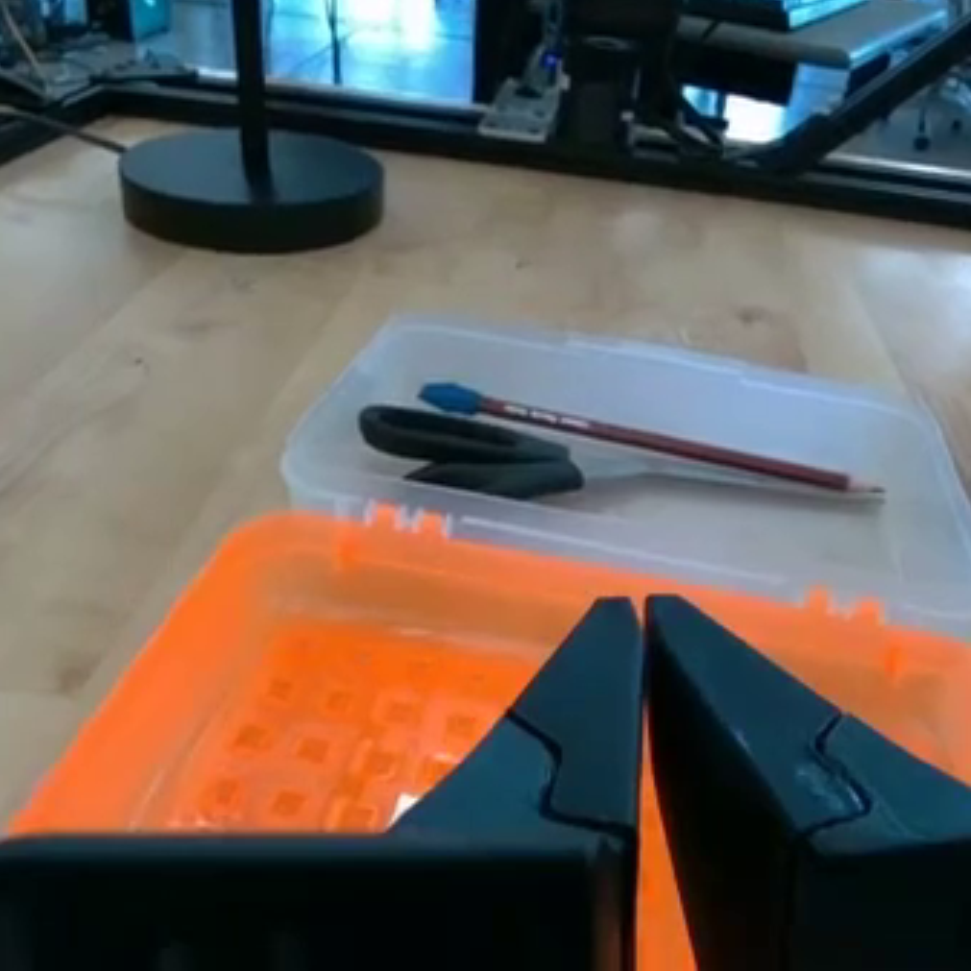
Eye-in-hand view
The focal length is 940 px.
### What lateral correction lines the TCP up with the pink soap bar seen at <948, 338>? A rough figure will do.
Pink soap bar not visible

